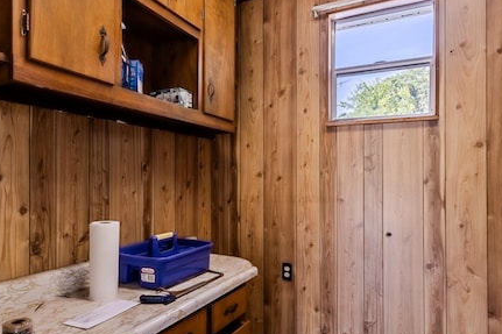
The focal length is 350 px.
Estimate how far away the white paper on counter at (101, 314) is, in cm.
122.1
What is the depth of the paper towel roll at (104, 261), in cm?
136.1
